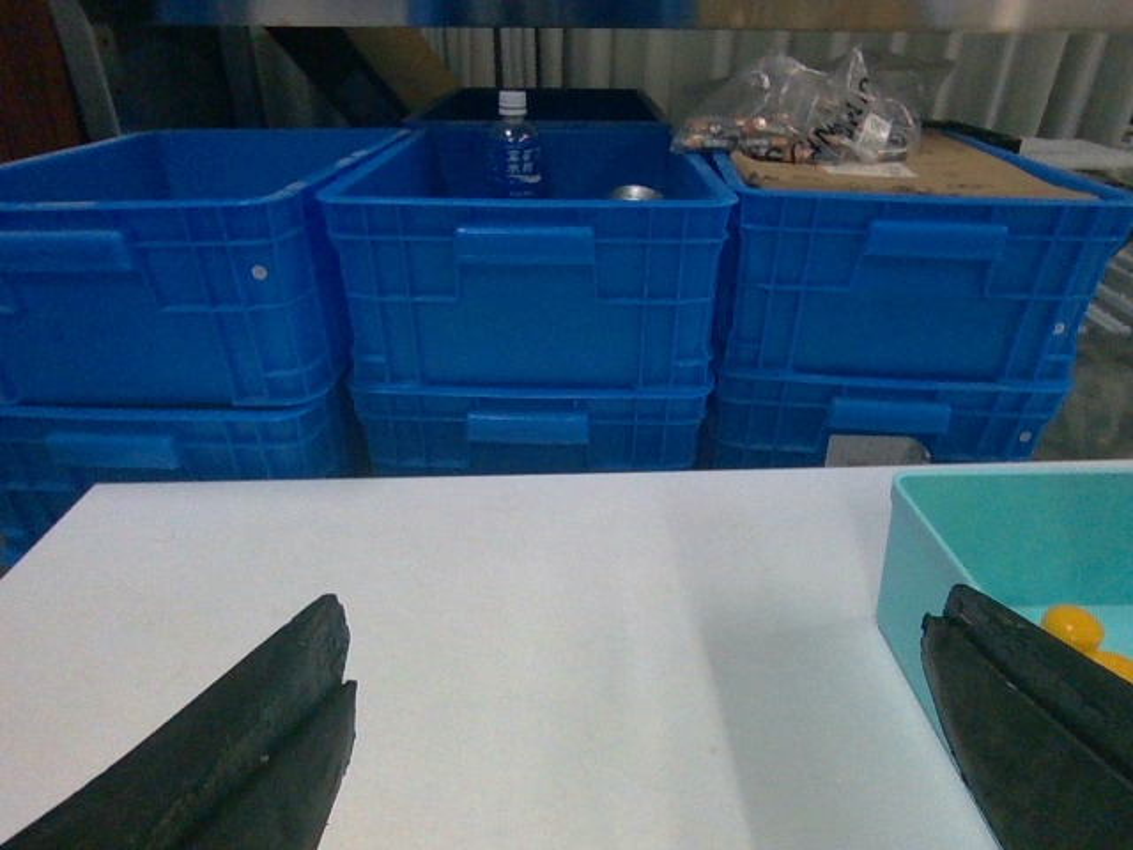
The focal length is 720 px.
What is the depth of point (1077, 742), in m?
0.077
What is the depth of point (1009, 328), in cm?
61.3
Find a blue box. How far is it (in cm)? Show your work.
Pixel: (576, 287)
Edge pixels: (342, 259), (717, 259)
Apparent span = 717 − 342 = 375 px
Real span ≈ 29.2 cm
Distance = focal length × real span ÷ apparent span = 720 × 29.2 ÷ 375 = 56.1 cm
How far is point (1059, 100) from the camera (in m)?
2.003
